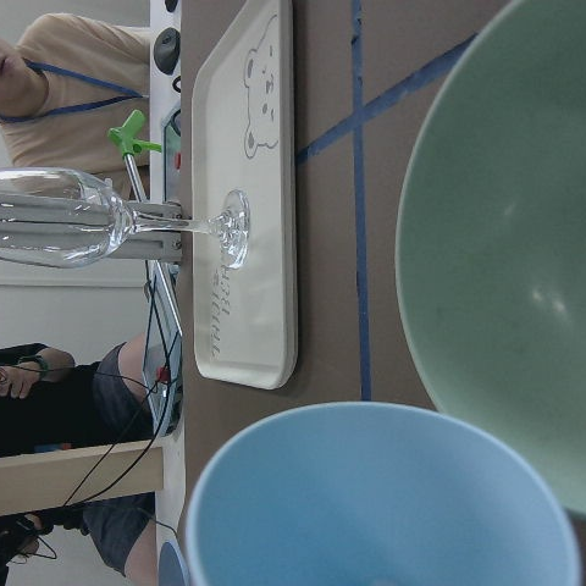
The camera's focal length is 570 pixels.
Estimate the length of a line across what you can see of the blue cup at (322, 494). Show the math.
Real size ≈ 8.2 cm
Opposite edges: (193, 494), (551, 494)
Apparent size = 551 − 193 = 358 px
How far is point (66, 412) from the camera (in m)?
1.40
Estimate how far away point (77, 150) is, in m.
1.45
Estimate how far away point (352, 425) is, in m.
0.16
